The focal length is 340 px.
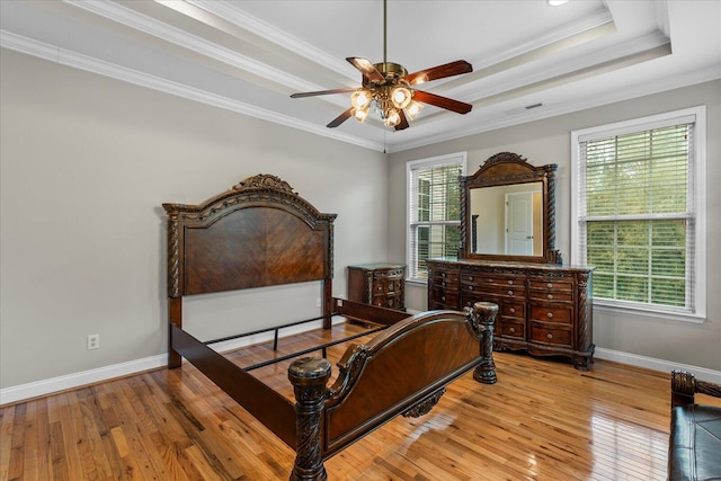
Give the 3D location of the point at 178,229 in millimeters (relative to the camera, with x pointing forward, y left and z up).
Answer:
(3258, 1767, 109)

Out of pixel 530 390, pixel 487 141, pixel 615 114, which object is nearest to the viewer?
pixel 530 390

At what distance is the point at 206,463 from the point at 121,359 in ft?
5.79

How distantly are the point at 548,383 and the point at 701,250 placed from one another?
1.84m

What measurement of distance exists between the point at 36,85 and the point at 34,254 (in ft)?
4.41

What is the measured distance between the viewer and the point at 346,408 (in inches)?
66.4

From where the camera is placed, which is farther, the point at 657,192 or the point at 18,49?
the point at 657,192

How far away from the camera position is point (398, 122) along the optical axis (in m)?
2.54

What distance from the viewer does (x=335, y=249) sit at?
487 centimetres

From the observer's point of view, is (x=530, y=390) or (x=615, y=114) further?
(x=615, y=114)

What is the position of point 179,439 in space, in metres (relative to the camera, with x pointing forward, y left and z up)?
(2.14, 1.15, -1.27)

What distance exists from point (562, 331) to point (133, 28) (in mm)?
4583

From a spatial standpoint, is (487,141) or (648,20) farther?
(487,141)

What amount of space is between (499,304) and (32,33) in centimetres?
476

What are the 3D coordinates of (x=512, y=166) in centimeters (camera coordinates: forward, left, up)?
(416, -188, 92)

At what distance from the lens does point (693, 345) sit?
307 cm

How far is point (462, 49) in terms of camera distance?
316cm

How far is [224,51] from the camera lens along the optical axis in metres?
2.95

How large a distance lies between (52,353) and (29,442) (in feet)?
2.77

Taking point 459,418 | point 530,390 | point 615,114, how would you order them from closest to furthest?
point 459,418, point 530,390, point 615,114

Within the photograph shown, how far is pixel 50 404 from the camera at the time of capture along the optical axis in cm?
256

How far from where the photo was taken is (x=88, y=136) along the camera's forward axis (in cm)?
290

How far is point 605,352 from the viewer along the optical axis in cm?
350
